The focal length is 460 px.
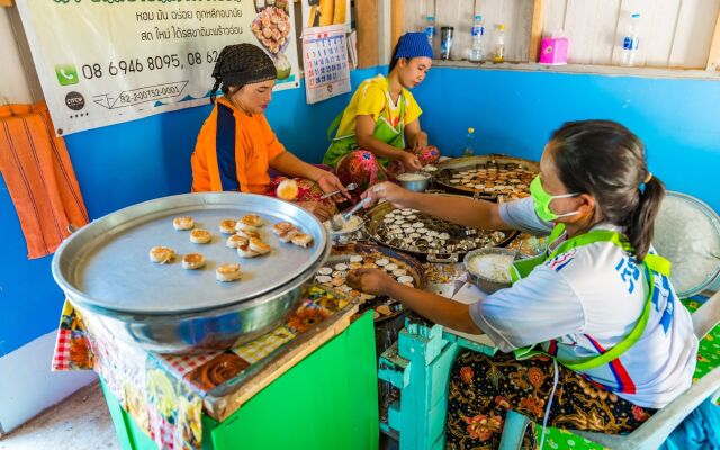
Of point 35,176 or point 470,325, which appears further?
point 35,176

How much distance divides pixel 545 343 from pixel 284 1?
3012 mm

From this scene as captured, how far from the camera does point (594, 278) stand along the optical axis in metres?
1.31

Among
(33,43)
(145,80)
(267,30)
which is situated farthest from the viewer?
(267,30)

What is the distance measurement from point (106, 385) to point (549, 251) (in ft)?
5.49

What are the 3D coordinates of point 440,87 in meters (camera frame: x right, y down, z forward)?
(0.78, -1.34, 4.50)

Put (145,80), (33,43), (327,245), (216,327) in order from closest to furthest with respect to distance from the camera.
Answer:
(216,327) → (327,245) → (33,43) → (145,80)

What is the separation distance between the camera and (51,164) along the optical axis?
2.31m

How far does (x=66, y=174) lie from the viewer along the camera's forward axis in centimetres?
241

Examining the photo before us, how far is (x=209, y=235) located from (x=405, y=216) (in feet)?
5.22

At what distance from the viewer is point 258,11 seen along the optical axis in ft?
10.6

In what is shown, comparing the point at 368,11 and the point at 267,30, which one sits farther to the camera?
the point at 368,11

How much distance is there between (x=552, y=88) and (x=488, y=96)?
1.88 ft

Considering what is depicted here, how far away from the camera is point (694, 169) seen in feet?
11.2

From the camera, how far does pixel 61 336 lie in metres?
1.62

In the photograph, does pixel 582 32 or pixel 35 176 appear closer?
pixel 35 176

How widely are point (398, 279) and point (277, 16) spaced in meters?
2.31

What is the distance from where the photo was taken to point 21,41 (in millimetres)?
2211

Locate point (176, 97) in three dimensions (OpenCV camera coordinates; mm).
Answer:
(-1141, -792, 2867)

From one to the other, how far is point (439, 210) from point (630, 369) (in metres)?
1.02

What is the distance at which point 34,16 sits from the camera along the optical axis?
2152mm

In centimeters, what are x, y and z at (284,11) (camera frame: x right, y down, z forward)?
(-57, -159, 345)

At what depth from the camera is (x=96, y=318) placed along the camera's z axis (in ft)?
3.73
